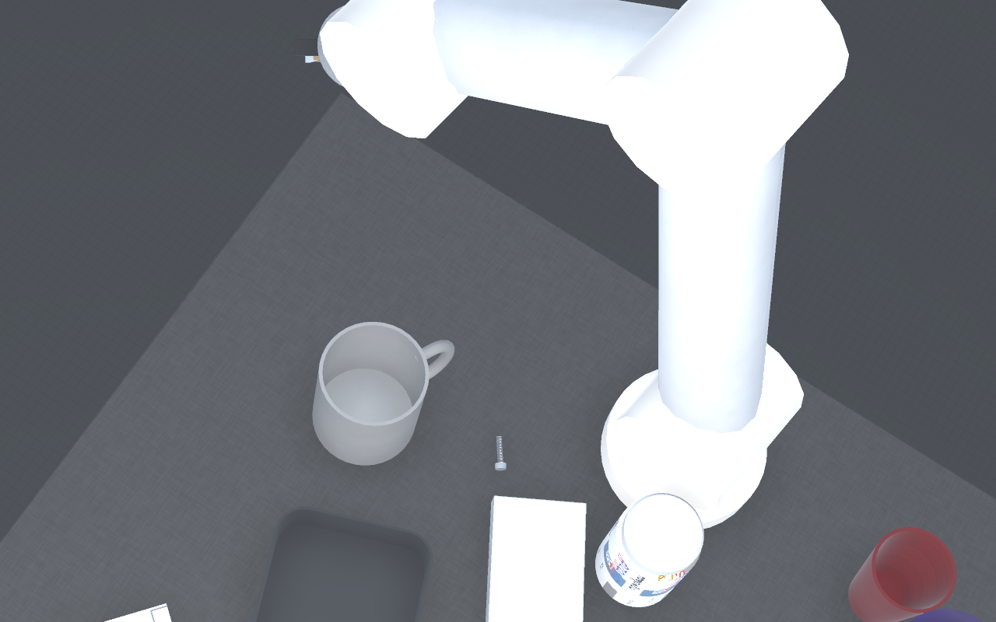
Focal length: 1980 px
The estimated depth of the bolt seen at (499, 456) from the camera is 5 ft.
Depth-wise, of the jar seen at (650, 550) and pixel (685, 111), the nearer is pixel (685, 111).
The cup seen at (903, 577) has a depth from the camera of 5 ft.
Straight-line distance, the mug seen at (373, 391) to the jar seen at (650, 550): 1 ft.
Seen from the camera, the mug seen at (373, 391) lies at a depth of 6 ft.
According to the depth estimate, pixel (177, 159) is 9 ft from the camera.
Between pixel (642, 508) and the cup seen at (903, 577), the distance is 1 ft.
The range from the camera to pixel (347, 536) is 5 ft.
